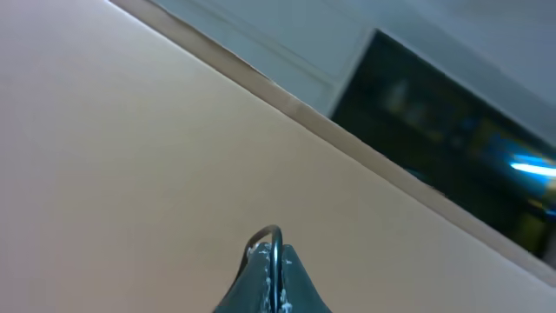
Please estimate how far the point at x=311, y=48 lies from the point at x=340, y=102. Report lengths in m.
0.407m.

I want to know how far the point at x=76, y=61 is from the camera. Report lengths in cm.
38.7cm.

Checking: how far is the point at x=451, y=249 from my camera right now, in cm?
54.0cm.

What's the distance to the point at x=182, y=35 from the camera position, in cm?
43.1cm.

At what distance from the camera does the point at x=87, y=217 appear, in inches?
15.2in.

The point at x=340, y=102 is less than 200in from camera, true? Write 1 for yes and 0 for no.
1

